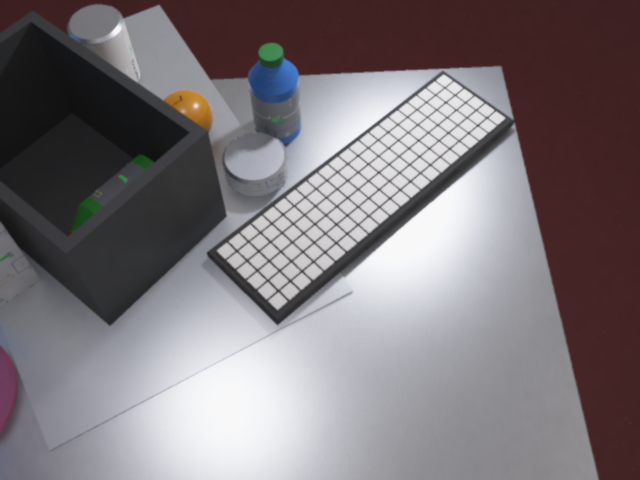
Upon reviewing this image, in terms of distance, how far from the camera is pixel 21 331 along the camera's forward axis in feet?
2.898

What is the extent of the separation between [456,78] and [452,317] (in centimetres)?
38.2

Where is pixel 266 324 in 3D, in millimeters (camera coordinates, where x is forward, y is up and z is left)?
(883, -99, 63)

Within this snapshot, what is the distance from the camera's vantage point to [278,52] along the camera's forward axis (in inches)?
36.24

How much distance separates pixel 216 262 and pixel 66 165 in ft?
0.869

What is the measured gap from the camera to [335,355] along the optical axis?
864mm

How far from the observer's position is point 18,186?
989 mm

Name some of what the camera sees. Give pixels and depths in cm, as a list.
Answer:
- keyboard (357, 195): 95.6 cm
- bottle (275, 94): 94.1 cm

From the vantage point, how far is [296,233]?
928 millimetres

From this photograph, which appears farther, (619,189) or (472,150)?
(619,189)

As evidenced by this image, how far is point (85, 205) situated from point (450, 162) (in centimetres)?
46.3

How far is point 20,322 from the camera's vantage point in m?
0.889

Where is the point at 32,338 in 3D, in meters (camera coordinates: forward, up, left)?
(0.878, -0.115, 0.336)

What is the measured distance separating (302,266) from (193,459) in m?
0.253

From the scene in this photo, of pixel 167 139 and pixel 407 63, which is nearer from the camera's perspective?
pixel 167 139

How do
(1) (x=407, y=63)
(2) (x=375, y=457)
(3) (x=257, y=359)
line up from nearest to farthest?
(2) (x=375, y=457) < (3) (x=257, y=359) < (1) (x=407, y=63)

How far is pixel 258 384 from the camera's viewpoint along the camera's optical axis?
0.847 meters

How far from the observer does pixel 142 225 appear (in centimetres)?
82.0
